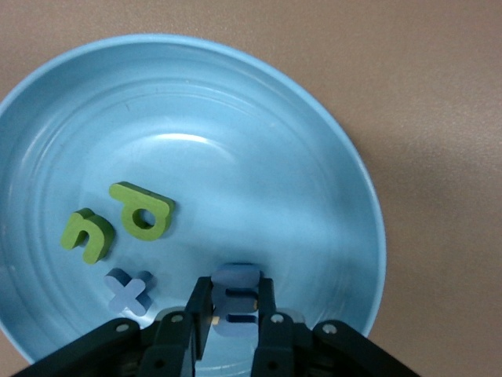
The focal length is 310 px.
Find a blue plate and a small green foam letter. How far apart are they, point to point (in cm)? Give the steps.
Blue plate: at (185, 118), depth ≈ 14.6 cm
Small green foam letter: at (138, 199), depth ≈ 14.9 cm
Difference across the image ≈ 4.6 cm
Depth difference = 14.9 - 14.6 = 0.3 cm
Straight-line distance = √(difference across the image² + depth difference²) = √(4.6² + 0.3²) = 4.6 cm
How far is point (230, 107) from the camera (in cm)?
14.0
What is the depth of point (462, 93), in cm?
13.8
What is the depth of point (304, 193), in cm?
14.8
